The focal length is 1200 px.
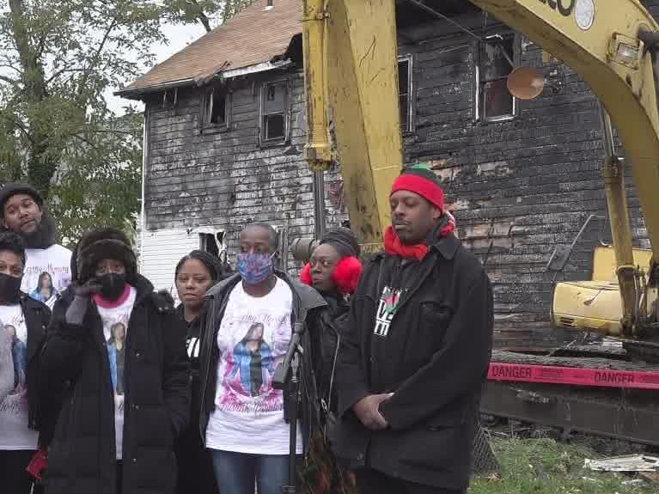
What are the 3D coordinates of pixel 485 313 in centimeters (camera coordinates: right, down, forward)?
(58, 25, 462)

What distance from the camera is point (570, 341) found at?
51.4 feet

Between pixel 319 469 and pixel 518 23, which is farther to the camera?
pixel 518 23

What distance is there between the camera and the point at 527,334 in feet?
58.8

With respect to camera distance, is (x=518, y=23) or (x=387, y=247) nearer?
(x=387, y=247)

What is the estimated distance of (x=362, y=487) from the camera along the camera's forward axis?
481 centimetres

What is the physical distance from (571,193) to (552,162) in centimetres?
56

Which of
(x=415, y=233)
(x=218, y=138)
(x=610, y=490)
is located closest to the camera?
(x=415, y=233)

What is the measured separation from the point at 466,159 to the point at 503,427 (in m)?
6.63

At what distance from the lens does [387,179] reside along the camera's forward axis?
8.36 metres

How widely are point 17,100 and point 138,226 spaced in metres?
4.47

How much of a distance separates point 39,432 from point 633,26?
24.1 feet

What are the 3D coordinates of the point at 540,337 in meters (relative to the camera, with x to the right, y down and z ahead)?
(3.01, 1.31, 17.81)

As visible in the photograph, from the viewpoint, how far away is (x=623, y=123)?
11013mm

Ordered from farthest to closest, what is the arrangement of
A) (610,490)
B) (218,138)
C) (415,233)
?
1. (218,138)
2. (610,490)
3. (415,233)

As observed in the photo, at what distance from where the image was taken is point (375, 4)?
8.45m

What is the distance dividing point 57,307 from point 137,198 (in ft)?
80.2

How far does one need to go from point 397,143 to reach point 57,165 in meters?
21.7

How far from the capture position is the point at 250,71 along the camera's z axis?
21797 mm

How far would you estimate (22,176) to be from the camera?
28.8 m

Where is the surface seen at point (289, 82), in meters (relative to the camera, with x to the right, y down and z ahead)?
(-0.74, -2.94, 21.74)

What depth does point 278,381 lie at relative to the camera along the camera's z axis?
4914mm

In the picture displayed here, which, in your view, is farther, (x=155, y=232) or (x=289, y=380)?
(x=155, y=232)
